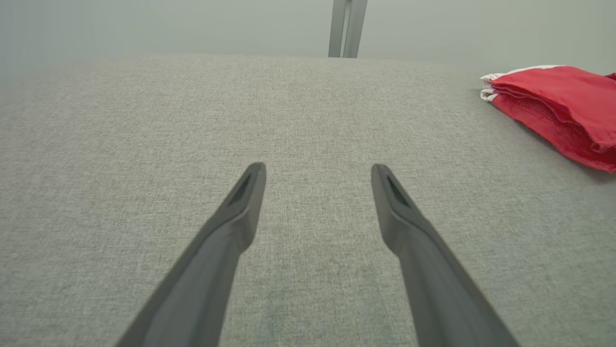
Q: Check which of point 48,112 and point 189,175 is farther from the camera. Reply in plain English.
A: That would be point 48,112.
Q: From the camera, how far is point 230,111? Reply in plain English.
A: Looks like 25.0 centimeters.
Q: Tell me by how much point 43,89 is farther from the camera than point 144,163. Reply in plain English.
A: Roughly 8.2 centimeters.
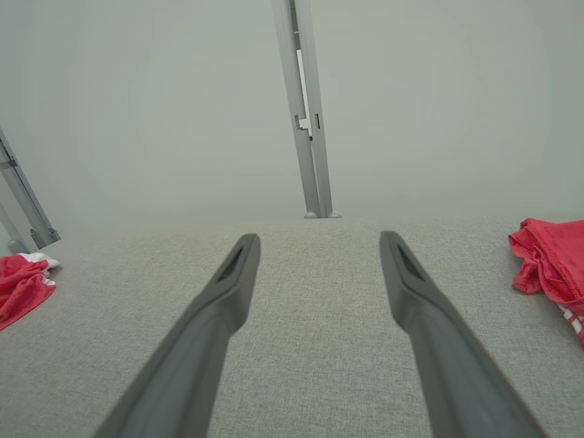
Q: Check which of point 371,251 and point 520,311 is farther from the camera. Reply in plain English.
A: That would be point 371,251.
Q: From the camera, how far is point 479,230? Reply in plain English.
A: Looks like 39.2 centimeters.
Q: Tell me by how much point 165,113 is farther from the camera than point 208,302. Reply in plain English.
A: Roughly 75.9 centimeters.
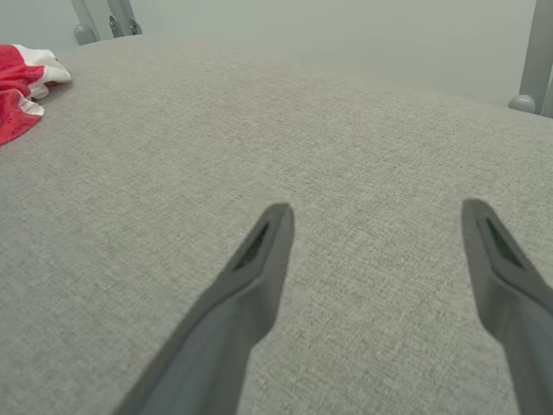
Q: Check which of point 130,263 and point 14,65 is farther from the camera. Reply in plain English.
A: That would be point 14,65.
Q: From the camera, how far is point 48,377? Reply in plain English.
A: Looks like 18.1 centimeters.
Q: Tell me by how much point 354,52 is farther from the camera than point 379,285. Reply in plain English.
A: Roughly 55.5 centimeters.
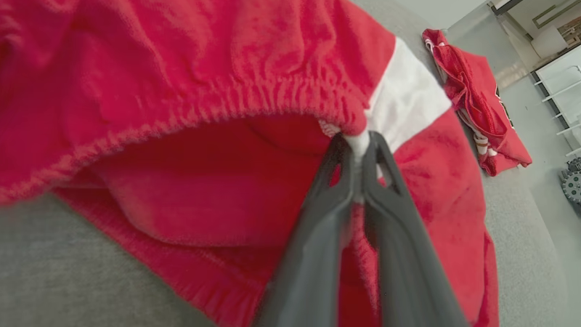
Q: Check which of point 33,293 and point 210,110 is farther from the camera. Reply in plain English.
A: That would be point 33,293.
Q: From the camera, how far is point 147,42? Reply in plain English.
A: Looks like 8.4 centimeters.
